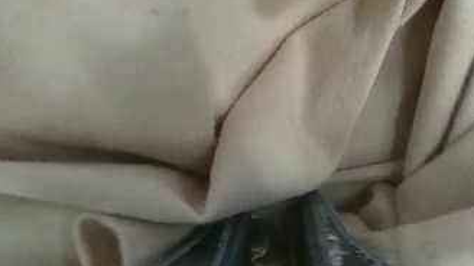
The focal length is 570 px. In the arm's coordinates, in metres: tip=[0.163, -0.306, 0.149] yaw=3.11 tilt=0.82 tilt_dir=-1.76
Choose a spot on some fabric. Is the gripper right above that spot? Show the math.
Fabric: pixel (111, 23)
Spot straight below the gripper: (274, 203)
Gap right in the image ~ -0.037 m
Gap up in the image ~ 0.044 m
Image right, in the arm's axes = (cos(yaw), sin(yaw)) = (cos(3.11), sin(3.11)) = (-1.000, 0.032)
Image up, in the arm's axes = (-sin(yaw), cos(yaw)) = (-0.032, -1.000)
Move = gap right * image right + gap up * image up = -0.037 * (-1.000, 0.032) + 0.044 * (-0.032, -1.000) = (0.036, -0.045) m
Goal = tip + move = (0.163, -0.306) + (0.036, -0.045) = (0.199, -0.351) m
Length of the move = sqrt(0.036**2 + (-0.045)**2) = 0.058 m
Lined up (within 0.02 m)? 0.058 >= 0.02, so no
